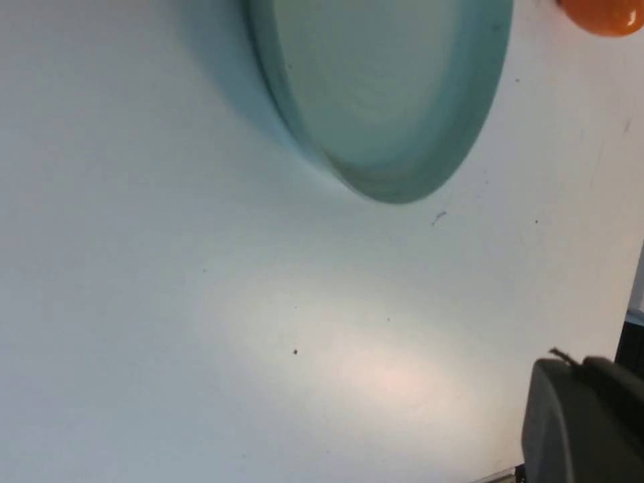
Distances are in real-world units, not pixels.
The spot at column 550, row 402 and the spot at column 5, row 294 are 13.6 centimeters apart.
In camera coordinates, the spot at column 88, row 392 has a depth of 18.8 centimeters.
The camera sees the spot at column 5, row 294 at a depth of 16.1 centimeters.
In this image, the depth of the spot at column 229, row 419 is roughly 24.2 centimeters.
The z-distance from the camera to the spot at column 74, row 402 is 18.4 centimeters.
The camera is separated from the spot at column 526, row 225 by 47.0 centimeters.
